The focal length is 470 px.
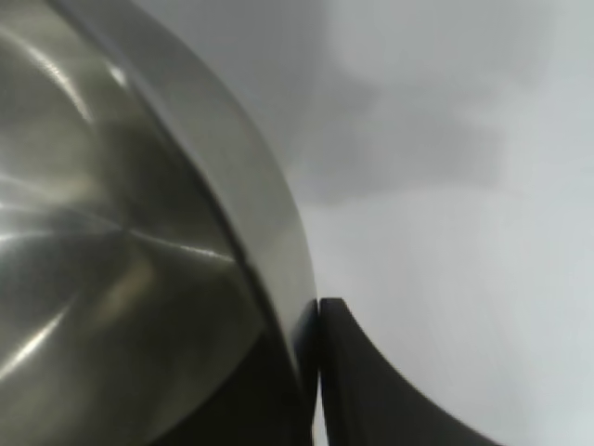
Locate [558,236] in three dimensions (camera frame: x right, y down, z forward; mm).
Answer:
(97, 9, 181)

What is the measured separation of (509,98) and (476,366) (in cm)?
10.9

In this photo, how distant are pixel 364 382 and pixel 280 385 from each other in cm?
1.4

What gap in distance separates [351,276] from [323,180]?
44 millimetres

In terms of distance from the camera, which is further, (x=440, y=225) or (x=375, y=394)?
(x=440, y=225)

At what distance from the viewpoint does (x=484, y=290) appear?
194mm

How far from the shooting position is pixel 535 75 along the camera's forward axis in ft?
0.574

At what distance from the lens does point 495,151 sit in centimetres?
18.4

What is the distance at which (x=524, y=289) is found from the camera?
0.618 feet

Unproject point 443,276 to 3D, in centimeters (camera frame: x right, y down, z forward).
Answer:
(5.9, 2.6, 19.8)

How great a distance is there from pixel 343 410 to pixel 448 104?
0.475ft

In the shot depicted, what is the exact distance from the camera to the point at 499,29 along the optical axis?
176 millimetres

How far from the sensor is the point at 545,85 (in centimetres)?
17.4

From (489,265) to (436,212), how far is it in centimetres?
2.9

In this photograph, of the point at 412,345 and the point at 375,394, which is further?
the point at 412,345

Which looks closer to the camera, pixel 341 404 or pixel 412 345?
pixel 341 404

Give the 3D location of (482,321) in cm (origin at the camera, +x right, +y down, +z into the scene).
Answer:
(7.4, 4.4, 19.6)

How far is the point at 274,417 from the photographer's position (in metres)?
0.070

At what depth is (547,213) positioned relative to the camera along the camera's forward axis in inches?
7.14

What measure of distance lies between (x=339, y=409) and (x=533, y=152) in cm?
14.3

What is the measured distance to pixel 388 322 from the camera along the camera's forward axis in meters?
0.209
